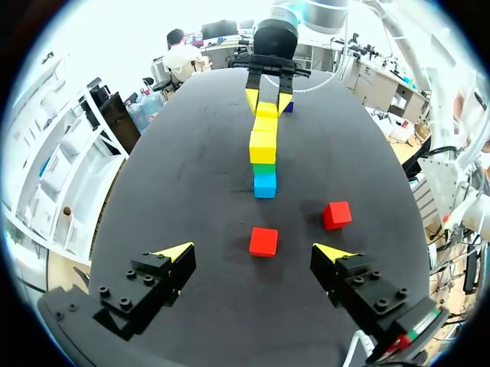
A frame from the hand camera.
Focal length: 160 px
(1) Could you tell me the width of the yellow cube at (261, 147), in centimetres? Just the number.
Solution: 3.0
